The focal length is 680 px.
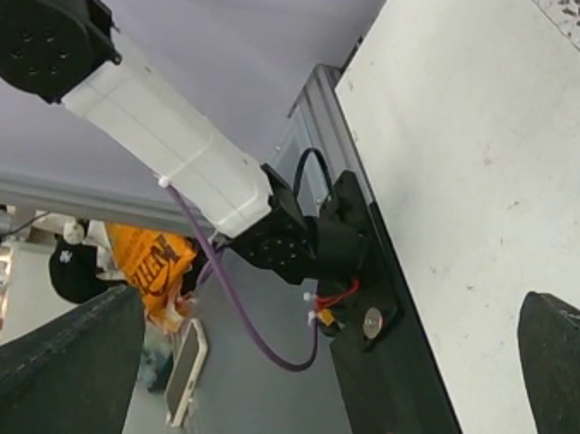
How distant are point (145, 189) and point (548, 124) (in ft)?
1.995

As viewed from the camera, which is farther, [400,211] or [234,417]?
[234,417]

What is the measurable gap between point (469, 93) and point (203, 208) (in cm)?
25.2

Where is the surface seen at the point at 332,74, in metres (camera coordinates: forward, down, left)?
(0.863, -0.182, -0.055)

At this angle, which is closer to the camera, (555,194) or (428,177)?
(555,194)

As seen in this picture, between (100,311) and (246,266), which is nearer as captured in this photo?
(100,311)

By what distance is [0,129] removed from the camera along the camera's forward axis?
2.777ft

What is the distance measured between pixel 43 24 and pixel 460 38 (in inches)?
14.26

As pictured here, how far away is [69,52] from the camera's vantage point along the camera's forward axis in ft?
1.478

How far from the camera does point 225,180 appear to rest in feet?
1.870

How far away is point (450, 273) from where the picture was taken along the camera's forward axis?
1.853 ft

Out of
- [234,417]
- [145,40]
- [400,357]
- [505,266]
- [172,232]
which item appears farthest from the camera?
[172,232]

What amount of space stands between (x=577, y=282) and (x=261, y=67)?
21.01 inches

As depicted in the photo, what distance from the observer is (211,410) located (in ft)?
3.242

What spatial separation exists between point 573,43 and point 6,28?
387 mm

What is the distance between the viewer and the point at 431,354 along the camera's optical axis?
1.864 feet

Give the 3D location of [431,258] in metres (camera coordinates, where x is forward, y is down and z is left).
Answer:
(0.591, 0.037, -0.126)

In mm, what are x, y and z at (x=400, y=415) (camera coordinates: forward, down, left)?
(586, 175, -97)

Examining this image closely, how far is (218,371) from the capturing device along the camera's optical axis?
995mm

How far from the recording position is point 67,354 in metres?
0.111

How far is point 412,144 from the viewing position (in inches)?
25.69

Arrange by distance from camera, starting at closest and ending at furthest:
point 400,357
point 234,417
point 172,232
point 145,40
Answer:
point 400,357 → point 145,40 → point 234,417 → point 172,232

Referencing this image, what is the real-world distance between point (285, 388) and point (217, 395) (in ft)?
0.736
